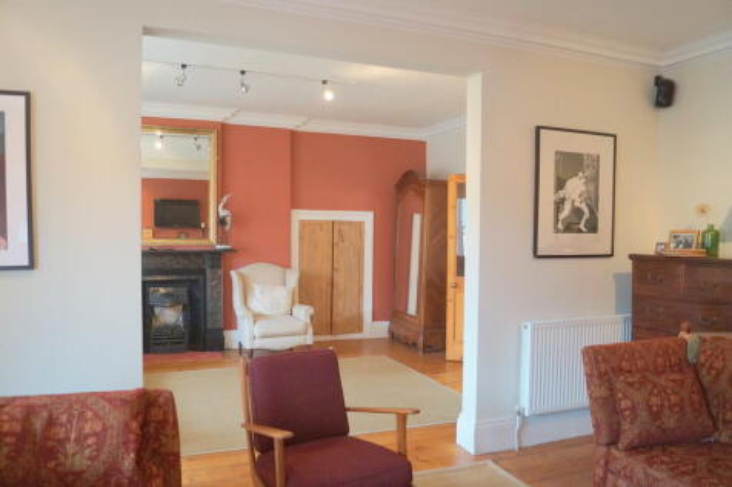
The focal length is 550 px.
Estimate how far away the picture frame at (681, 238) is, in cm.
334.9
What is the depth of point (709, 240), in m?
3.151
